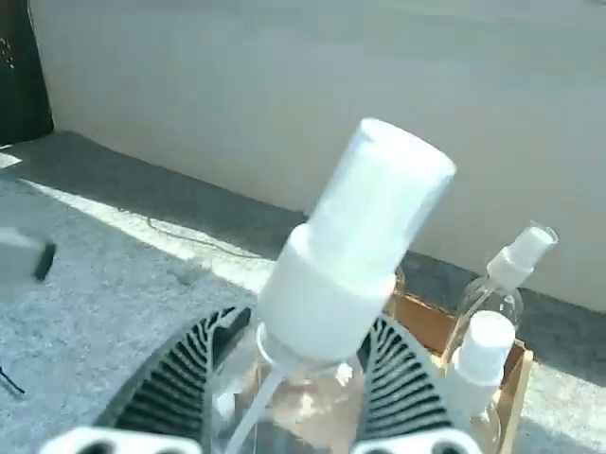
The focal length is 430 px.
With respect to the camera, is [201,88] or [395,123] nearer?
[395,123]

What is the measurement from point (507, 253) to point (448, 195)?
185 millimetres

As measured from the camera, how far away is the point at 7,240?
131mm

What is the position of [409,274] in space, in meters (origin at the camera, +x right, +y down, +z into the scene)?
(0.101, 0.050, 0.449)

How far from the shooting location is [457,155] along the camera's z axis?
42.2 centimetres

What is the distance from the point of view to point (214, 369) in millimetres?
98

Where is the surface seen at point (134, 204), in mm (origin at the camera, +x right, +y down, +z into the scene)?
(-219, -28, 524)

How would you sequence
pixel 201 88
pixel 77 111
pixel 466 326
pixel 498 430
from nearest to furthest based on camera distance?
pixel 498 430, pixel 466 326, pixel 201 88, pixel 77 111

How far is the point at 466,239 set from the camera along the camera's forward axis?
0.455m

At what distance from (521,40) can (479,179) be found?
0.418 feet

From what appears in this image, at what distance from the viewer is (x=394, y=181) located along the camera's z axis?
0.270 feet

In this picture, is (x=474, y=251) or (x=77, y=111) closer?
(x=474, y=251)

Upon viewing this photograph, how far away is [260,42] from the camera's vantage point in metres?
0.464

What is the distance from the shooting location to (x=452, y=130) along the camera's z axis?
0.414 m

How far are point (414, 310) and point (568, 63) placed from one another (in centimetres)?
23.7

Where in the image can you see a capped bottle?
(347, 236)

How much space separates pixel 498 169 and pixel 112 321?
14.73 inches

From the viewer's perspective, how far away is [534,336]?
38.8 centimetres
